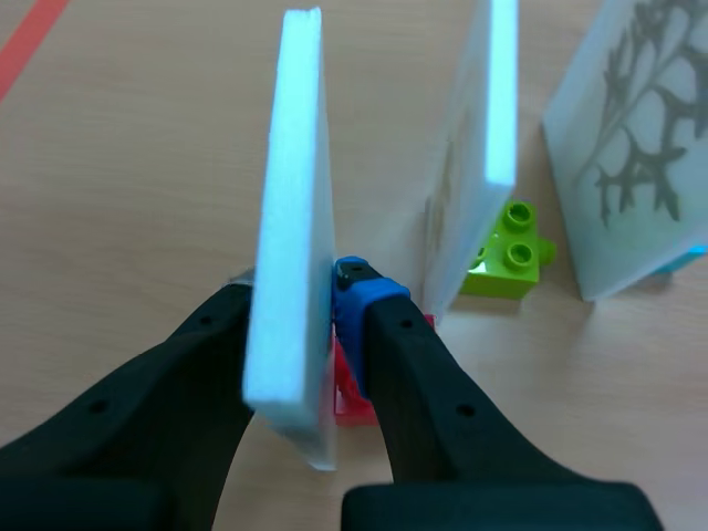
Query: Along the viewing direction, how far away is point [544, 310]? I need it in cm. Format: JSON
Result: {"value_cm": 17.6}
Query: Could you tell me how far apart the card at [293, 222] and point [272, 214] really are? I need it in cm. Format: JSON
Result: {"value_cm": 0.4}
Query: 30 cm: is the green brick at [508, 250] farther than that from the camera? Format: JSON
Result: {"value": false}
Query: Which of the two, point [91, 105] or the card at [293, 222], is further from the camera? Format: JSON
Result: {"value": "point [91, 105]"}
